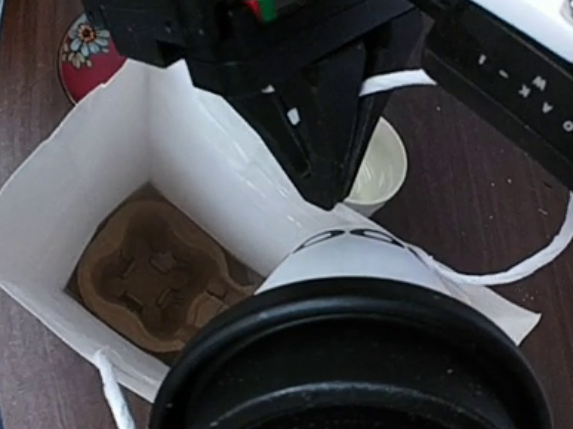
Between the spot at [480, 86] and the spot at [425, 127], the object deeper in the scene is the spot at [425, 127].
Looking at the spot at [292, 306] and the spot at [409, 105], what sits nearer the lens is the spot at [292, 306].
The spot at [484, 56] has a depth from the camera of 3.3 inches.
The camera is separated from the spot at [316, 422] by 3.1 inches.
The spot at [527, 247] appears at a camera distance of 21.4 inches.
The distance of the spot at [484, 56] from the spot at [425, 127] is about 19.1 inches.
